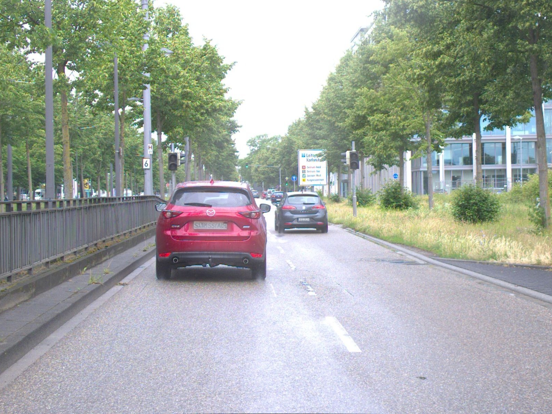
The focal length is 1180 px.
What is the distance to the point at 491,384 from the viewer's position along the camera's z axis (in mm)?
9386

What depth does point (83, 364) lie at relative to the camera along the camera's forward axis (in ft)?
34.0

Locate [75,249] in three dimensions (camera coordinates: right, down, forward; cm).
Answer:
(-312, 66, 1834)

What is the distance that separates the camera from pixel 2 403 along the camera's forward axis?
8.45 m

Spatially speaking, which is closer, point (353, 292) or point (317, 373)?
point (317, 373)

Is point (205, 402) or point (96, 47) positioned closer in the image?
point (205, 402)

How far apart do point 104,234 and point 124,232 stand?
12.1 ft

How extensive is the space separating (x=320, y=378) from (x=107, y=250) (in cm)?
1250

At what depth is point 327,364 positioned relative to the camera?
10.4m

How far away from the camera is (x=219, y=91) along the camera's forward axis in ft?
171

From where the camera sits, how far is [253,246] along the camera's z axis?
61.0 feet

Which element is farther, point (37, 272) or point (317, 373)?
point (37, 272)

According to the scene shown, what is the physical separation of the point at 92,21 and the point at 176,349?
13.4 meters

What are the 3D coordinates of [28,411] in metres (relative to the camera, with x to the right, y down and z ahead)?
(-1.72, 1.41, 8.22)

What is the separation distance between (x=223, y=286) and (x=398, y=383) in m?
9.59

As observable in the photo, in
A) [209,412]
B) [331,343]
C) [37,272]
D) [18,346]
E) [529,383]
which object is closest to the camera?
[209,412]

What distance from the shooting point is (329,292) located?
58.3 feet

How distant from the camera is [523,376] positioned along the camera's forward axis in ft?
31.9

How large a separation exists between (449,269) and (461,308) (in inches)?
327

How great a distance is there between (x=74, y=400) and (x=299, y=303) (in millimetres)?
7567

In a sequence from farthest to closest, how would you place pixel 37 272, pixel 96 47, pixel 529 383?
pixel 96 47
pixel 37 272
pixel 529 383

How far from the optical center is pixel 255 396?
29.0 ft

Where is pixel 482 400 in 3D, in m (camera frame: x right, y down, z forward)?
(1.54, 1.43, 8.81)
